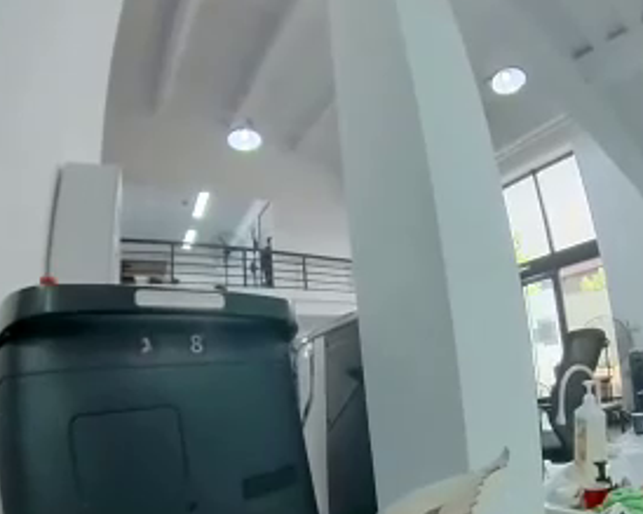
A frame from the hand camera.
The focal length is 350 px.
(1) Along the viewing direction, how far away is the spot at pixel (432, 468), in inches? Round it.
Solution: 18in.
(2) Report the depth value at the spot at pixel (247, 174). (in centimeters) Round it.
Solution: 632cm.
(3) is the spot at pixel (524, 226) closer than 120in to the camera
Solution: No.
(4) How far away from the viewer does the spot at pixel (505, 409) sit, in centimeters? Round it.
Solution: 45cm.
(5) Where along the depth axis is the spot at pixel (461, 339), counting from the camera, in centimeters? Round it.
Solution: 45cm.
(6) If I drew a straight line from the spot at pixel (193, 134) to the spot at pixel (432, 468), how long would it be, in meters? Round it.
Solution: 6.29m.
